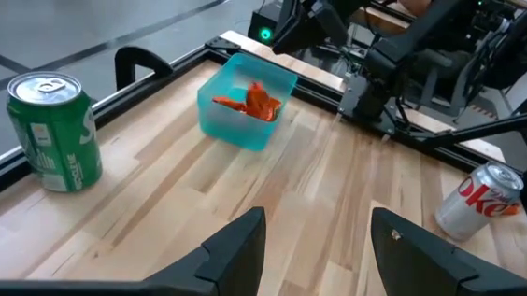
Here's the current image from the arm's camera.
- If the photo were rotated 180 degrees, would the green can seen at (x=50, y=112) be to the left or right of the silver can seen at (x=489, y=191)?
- right
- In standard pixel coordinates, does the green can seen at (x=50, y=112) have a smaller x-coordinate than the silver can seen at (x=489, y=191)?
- yes
